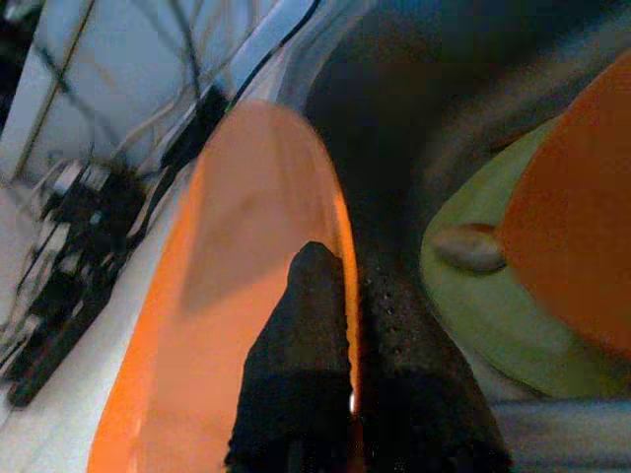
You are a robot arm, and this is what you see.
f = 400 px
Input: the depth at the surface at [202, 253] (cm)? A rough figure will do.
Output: About 22 cm.
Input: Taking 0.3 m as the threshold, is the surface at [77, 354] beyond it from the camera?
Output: Yes.
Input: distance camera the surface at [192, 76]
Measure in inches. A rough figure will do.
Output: About 21 in.
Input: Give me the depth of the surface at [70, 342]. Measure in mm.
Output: About 543 mm.
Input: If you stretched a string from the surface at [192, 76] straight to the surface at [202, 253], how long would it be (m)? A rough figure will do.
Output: About 0.40 m.
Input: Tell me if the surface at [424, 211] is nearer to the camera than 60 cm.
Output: Yes.
